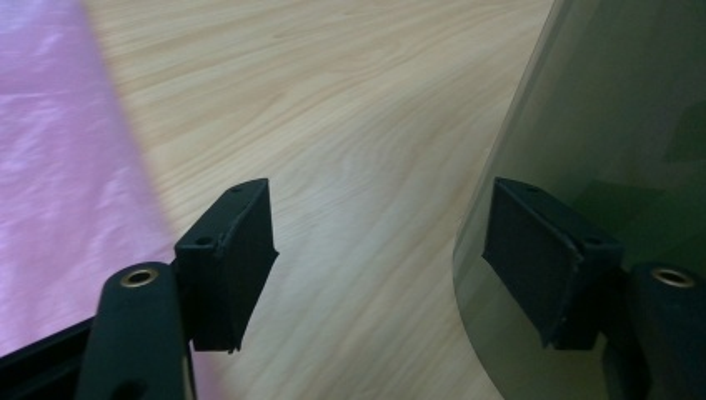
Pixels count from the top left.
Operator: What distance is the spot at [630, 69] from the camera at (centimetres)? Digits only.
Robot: 8
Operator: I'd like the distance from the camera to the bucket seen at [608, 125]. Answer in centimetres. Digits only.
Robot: 9
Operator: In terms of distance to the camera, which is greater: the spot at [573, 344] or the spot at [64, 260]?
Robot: spot at [64, 260]
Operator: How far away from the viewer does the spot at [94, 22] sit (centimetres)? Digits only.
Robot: 27
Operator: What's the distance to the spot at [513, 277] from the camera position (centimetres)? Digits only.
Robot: 9
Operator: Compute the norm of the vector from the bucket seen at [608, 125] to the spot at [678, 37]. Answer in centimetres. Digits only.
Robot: 2
